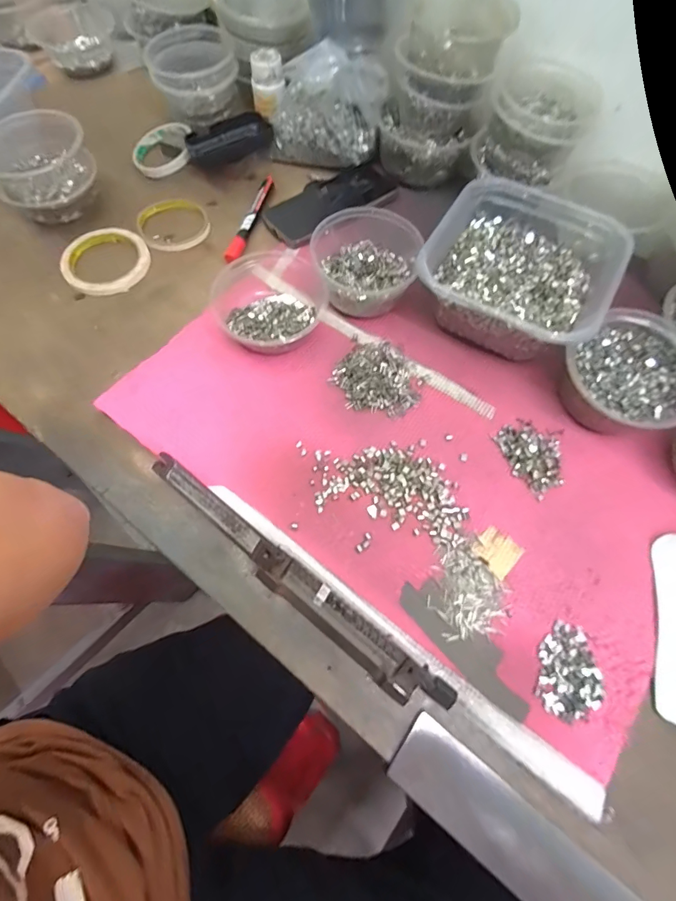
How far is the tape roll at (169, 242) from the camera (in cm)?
51.6
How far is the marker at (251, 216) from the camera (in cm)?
51.5
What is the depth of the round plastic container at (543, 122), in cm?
45.9
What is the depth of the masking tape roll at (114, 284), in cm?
48.8
